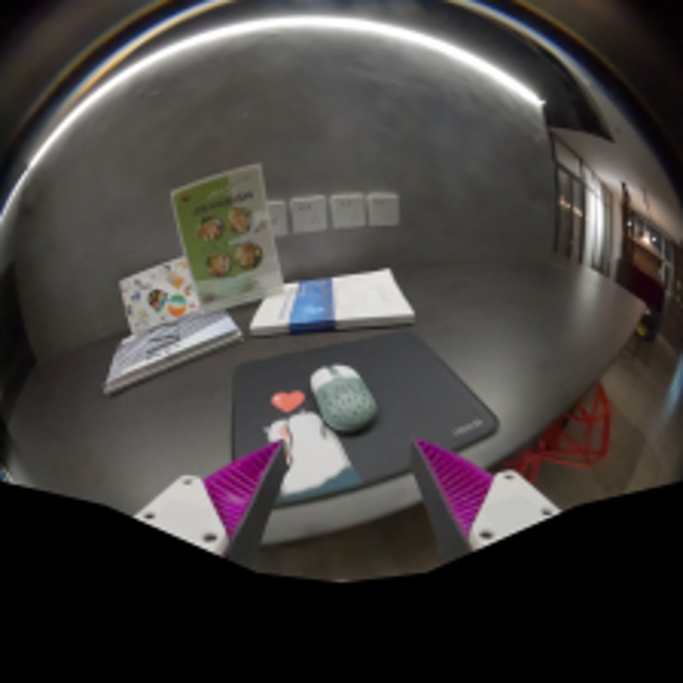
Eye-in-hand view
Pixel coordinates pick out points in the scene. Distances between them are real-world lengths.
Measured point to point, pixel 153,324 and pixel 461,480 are 70 cm apart.
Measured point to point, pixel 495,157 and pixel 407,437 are 97 cm apart.
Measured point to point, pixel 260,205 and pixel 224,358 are 33 cm apart.
